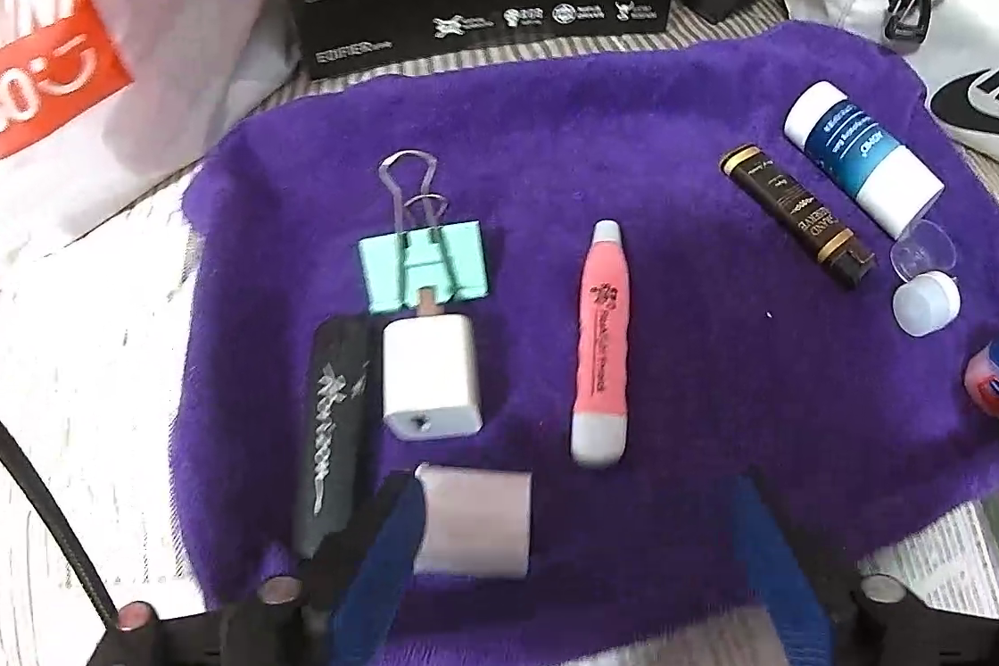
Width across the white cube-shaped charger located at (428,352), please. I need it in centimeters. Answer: 2.7 centimeters
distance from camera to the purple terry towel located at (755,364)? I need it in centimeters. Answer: 18.8 centimeters
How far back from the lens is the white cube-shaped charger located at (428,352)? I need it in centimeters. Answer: 15.3 centimeters
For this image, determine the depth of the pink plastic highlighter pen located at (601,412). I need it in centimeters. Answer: 16.3 centimeters
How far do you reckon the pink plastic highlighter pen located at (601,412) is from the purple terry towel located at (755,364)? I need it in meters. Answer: 0.063 meters
